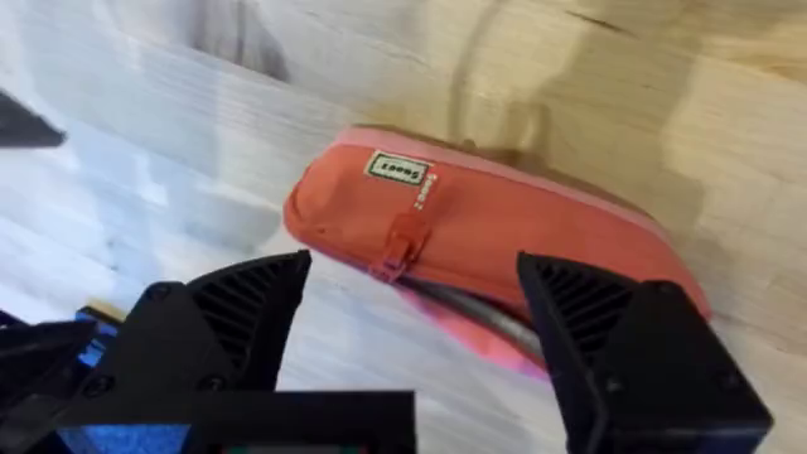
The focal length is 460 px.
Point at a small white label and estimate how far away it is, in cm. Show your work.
Location: (396, 168)
Edge pixels: (370, 161), (424, 175)
Apparent size = sqrt((424 - 370)^2 + (175 - 161)^2) = 56 px
True size: about 3.3 cm
Distance = focal length * true size / apparent size = 460 * 3.3 / 56 = 27.1 cm
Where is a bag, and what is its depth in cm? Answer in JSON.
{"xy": [424, 213], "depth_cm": 24.0}
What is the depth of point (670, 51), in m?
0.241
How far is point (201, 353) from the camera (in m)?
0.121
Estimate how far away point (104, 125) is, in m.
0.375
